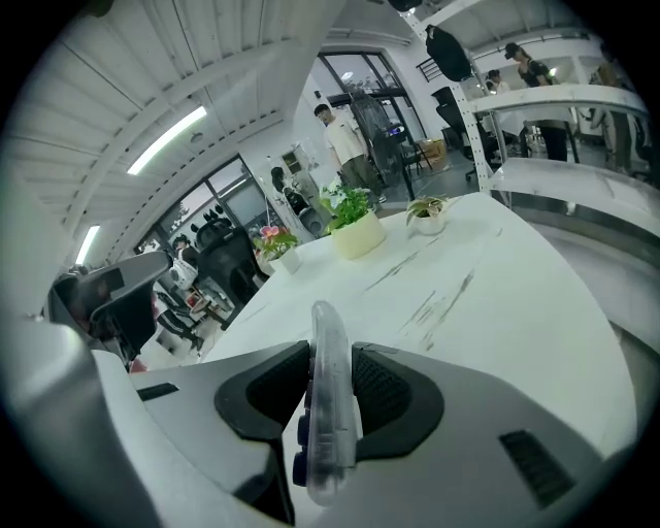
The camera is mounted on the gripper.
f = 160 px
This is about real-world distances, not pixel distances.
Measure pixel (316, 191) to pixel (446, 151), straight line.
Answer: 467cm.
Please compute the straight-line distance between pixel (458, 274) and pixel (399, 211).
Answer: 200cm.
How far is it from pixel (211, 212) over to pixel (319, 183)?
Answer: 242cm.
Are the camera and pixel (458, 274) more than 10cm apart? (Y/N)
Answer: Y.
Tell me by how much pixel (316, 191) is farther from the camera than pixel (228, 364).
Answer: 285cm.
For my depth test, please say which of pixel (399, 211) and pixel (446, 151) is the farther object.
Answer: Pixel (446, 151).
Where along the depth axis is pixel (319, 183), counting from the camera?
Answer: 283cm.
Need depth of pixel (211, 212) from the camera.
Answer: 281cm.
